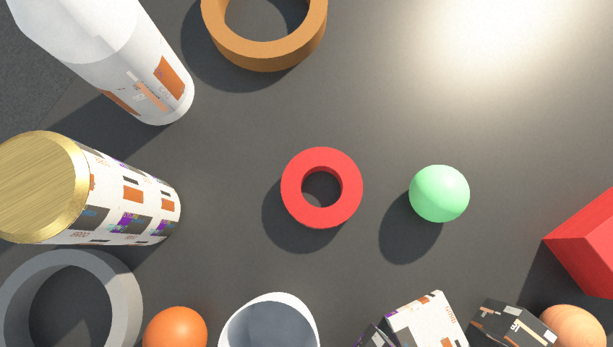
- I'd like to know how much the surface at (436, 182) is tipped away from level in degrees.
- 24 deg
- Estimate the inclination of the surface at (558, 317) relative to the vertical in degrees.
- 27 deg
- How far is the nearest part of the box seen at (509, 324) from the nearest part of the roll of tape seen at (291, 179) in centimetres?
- 12 cm
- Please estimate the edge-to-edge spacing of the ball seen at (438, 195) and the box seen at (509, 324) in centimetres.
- 6 cm
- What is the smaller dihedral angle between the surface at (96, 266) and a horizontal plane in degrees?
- 0 deg
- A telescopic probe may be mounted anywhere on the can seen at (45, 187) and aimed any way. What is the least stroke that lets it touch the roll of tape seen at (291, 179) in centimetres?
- 8 cm
